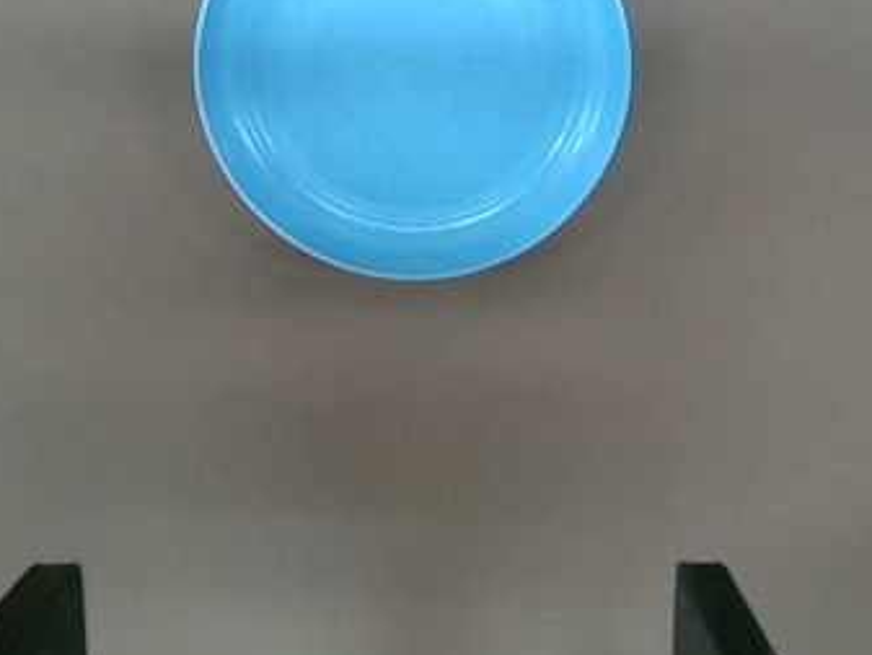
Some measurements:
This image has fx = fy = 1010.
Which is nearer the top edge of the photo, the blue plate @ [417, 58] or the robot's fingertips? the blue plate @ [417, 58]
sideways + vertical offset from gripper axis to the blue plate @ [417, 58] 0.3 cm to the left, then 10.4 cm up
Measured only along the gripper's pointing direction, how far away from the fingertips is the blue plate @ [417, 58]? 31.6 cm
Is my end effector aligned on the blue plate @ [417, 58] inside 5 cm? no
